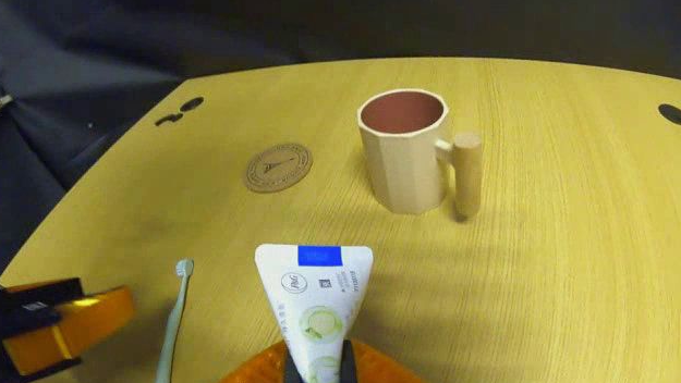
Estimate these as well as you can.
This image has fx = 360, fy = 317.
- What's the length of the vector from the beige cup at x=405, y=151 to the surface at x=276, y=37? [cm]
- 46.9 centimetres
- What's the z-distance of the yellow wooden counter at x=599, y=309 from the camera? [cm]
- 20.0 centimetres
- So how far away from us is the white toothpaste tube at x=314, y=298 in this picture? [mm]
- 137 millimetres
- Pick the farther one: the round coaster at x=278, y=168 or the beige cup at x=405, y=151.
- the round coaster
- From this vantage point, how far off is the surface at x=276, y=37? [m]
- 0.593 metres
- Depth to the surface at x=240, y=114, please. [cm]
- 56.9 centimetres
